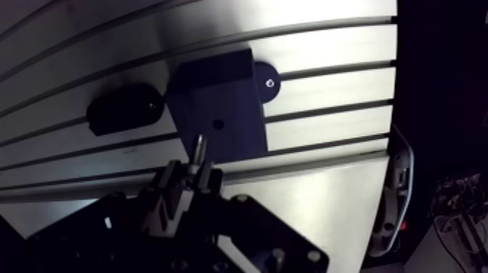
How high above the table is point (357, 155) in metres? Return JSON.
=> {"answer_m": 0.000}
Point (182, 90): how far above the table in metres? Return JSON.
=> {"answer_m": 0.066}
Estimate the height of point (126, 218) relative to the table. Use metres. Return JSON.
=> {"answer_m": 0.201}
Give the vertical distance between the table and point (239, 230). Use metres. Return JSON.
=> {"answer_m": 0.193}
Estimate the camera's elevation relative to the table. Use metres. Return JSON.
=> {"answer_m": 0.264}
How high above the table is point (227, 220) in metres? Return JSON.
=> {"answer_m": 0.187}
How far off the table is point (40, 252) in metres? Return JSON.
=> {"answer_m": 0.227}
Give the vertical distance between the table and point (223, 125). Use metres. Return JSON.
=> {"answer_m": 0.065}
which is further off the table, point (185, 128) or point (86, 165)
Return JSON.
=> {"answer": "point (185, 128)"}
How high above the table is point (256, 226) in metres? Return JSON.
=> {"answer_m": 0.199}
